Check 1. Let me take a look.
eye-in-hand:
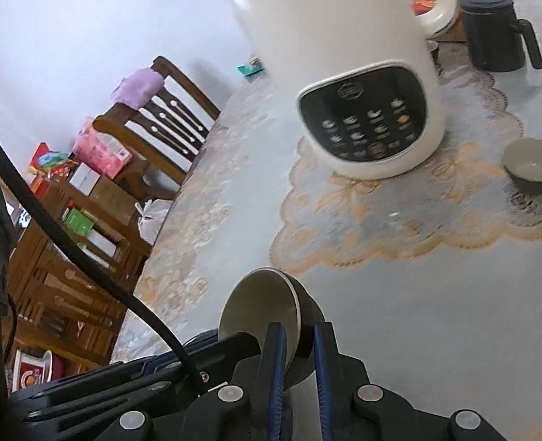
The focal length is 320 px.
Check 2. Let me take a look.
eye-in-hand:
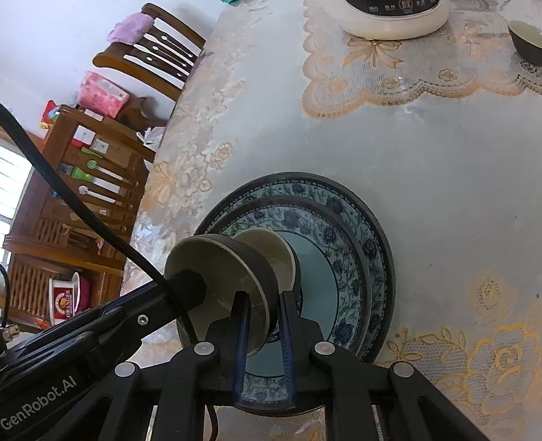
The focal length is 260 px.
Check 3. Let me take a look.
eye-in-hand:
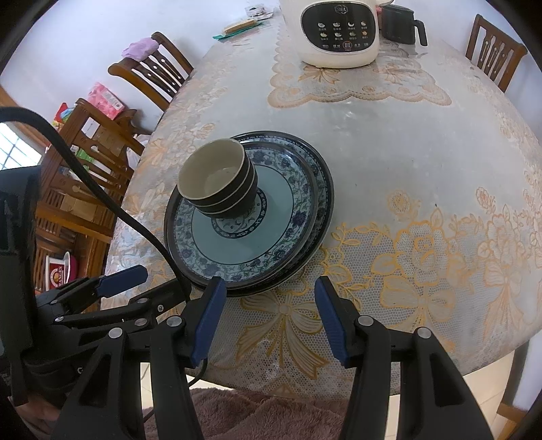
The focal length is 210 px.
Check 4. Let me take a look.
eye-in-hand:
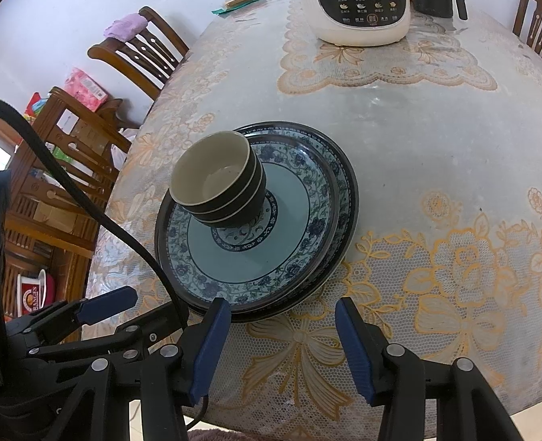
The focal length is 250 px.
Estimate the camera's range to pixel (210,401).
Around 14.8 cm

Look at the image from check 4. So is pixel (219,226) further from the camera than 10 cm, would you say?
Yep

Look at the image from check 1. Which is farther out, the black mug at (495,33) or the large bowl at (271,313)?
The black mug

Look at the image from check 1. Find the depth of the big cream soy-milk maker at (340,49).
Around 21.6 cm

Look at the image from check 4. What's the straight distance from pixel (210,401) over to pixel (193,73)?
Around 49.7 cm

